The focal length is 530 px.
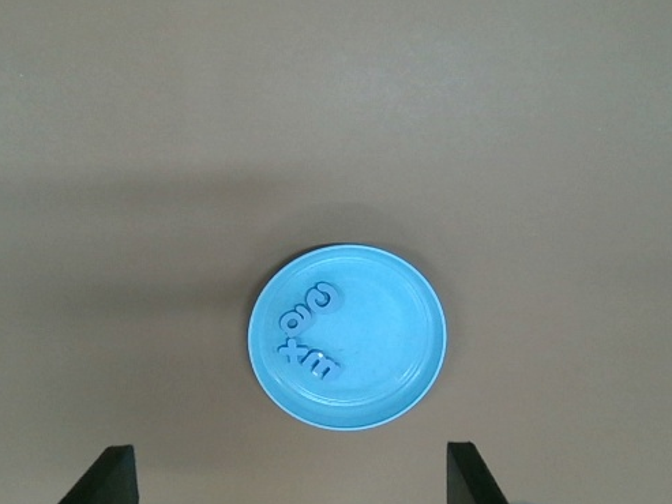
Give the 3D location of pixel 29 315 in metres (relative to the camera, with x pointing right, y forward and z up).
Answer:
(-0.315, 0.531, -0.065)

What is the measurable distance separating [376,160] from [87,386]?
1.256ft

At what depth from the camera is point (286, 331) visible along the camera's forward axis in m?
0.535

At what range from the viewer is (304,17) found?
48.3cm

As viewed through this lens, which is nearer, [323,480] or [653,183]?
[653,183]

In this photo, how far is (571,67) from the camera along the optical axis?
0.502 meters

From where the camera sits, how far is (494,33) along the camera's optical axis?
493 millimetres

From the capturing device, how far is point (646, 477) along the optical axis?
59.9cm

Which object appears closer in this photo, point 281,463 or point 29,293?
point 29,293

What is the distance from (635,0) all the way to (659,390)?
40.0 cm

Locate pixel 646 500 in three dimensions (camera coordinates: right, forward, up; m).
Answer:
(0.359, 0.606, -0.288)

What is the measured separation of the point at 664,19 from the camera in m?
0.496

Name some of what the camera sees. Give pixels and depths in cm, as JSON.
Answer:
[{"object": "blue plate", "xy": [400, 339], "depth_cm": 54.6}]

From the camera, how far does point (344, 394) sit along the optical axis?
55.4cm

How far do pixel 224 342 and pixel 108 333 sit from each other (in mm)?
120

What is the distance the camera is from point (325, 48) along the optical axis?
49.0cm

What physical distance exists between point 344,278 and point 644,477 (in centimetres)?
42.0
